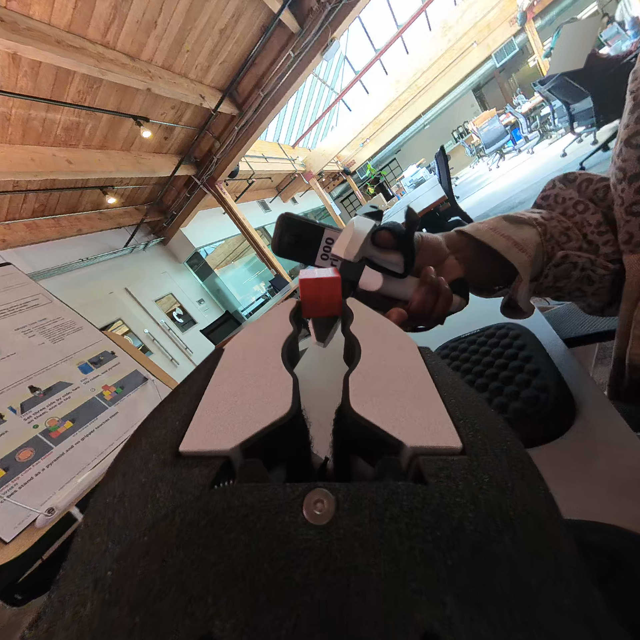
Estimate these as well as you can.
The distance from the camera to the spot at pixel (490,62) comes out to 4.9 m.
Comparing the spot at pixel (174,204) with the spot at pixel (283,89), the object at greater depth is the spot at pixel (174,204).
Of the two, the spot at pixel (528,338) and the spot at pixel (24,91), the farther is the spot at pixel (24,91).
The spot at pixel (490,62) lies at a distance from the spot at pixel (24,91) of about 6.8 m.
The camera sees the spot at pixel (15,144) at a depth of 2.6 m.
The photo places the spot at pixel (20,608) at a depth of 2.2 m.
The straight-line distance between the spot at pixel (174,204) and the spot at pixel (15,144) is 2.4 m.
